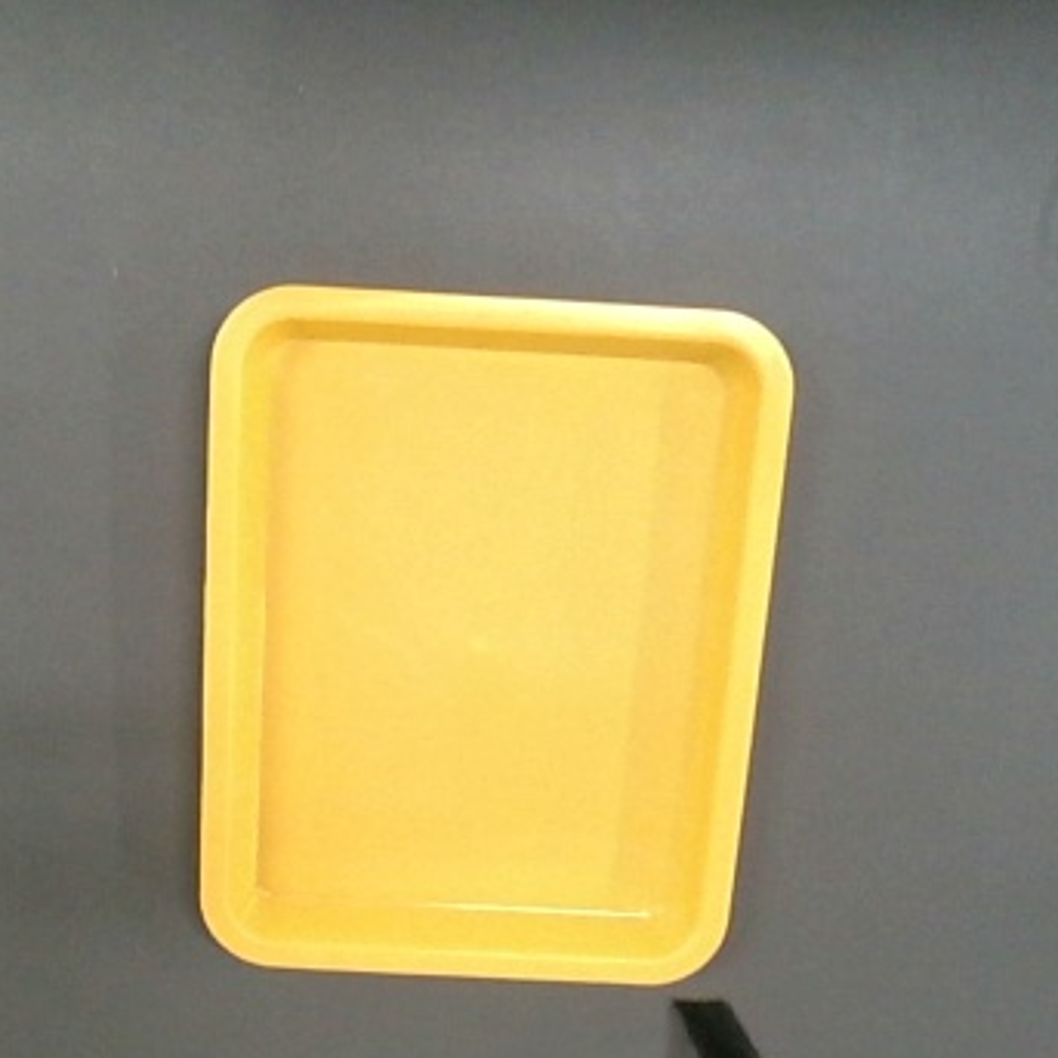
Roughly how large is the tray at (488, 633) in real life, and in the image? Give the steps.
Physical span ≈ 33.2 cm
Opposite edges: (472, 975), (506, 300)
Apparent span = sqrt((506 - 472)^2 + (975 - 300)^2) = 676 px
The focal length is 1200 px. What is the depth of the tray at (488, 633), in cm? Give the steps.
Distance = focal length * physical span / apparent span = 1200 * 33.2 / 676 = 58.9 cm
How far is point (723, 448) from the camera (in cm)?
57.2
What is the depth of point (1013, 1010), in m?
0.635
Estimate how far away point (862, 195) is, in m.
0.550
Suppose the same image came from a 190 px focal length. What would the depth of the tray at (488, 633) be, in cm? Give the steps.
Distance = focal length * physical span / apparent span = 190 * 33.2 / 676 = 9.3 cm
